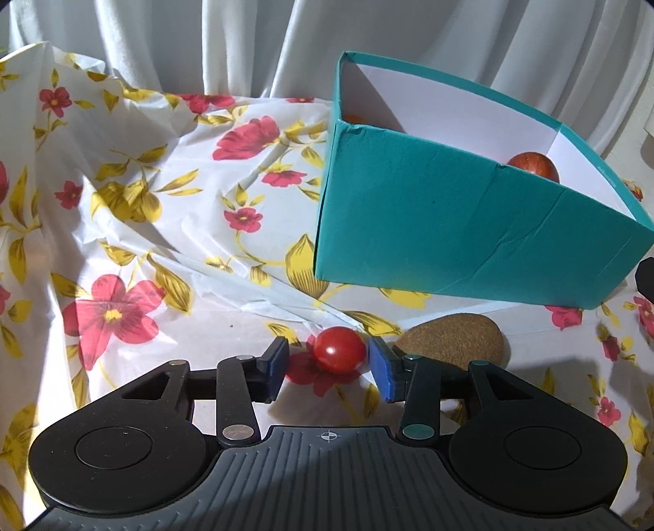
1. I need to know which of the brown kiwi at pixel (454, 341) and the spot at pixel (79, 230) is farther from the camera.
the spot at pixel (79, 230)
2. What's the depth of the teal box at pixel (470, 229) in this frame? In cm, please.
15.6 centimeters
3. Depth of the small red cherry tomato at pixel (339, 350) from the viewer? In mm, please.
153 millimeters
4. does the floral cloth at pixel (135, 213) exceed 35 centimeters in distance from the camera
no
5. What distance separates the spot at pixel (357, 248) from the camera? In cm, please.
17.7 centimeters
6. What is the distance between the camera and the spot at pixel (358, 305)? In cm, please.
19.5 centimeters
